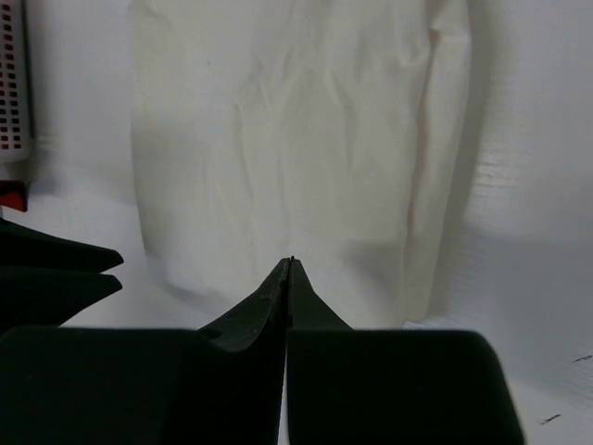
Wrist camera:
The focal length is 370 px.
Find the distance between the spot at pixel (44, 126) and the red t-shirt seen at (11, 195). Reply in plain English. Looks like 12.0 cm.
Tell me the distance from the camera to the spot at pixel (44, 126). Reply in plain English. I'd estimate 44.8 cm.
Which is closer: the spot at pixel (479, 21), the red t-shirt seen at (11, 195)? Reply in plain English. The spot at pixel (479, 21) is closer.
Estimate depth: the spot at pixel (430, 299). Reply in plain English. I'd estimate 20.1 cm.
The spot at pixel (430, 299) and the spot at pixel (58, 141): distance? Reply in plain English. About 45.4 cm.
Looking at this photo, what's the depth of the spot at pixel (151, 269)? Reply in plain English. 29.3 cm from the camera.
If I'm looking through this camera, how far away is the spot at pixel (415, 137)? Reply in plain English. About 15.9 cm.
